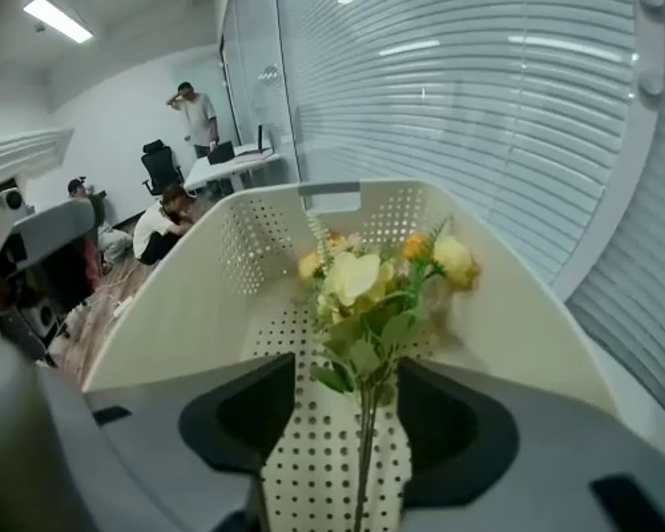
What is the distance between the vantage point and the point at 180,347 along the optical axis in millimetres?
132

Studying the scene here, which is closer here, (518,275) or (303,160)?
(518,275)

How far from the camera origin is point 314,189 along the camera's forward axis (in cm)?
21.8

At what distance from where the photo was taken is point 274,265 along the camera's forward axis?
0.943 feet

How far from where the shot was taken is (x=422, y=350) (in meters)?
0.19

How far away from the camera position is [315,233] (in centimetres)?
23.8

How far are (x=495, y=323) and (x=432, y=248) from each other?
0.259 feet

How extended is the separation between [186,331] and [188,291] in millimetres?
33

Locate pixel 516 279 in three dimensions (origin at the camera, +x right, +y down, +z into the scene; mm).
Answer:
(119, 10, 100)

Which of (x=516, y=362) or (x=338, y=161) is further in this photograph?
(x=338, y=161)

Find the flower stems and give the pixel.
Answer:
[363,455]

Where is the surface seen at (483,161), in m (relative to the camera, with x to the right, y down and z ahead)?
(0.247, -0.174, 0.255)

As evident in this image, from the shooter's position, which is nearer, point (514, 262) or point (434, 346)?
point (514, 262)

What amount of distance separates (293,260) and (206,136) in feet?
13.32

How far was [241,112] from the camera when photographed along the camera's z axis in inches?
75.48

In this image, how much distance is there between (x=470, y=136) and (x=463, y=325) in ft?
1.02

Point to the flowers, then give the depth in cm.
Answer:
[366, 281], 14.6 cm

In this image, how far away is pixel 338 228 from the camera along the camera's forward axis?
0.25 m

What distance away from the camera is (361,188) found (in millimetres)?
216
